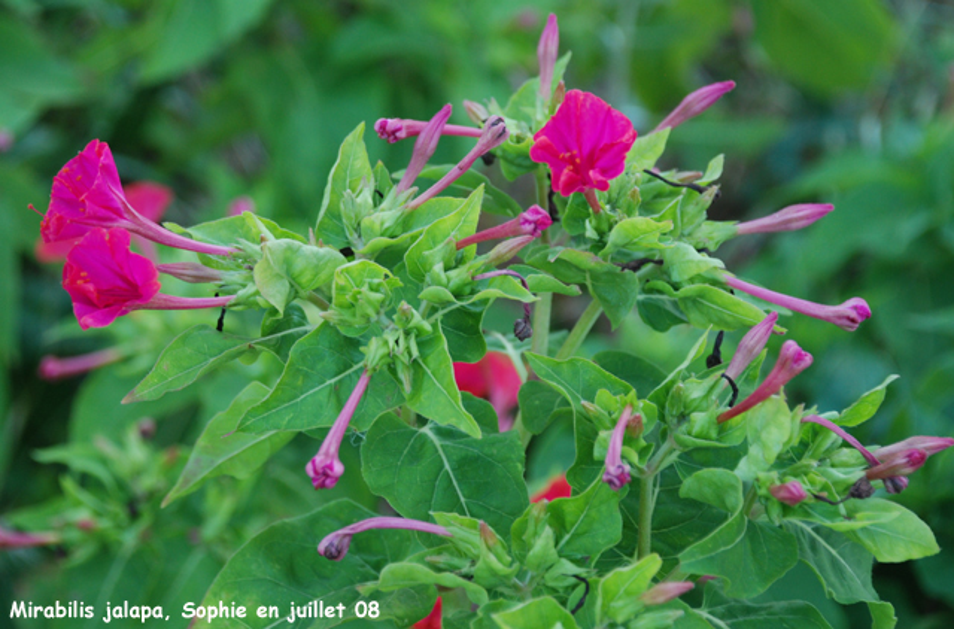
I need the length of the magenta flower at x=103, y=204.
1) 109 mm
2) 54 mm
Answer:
2
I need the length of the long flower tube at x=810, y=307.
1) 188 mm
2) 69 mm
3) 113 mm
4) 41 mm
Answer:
4
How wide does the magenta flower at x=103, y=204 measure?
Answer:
26 mm
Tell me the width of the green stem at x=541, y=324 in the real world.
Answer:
5 mm
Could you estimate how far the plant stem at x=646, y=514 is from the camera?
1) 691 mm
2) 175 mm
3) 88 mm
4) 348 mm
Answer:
4
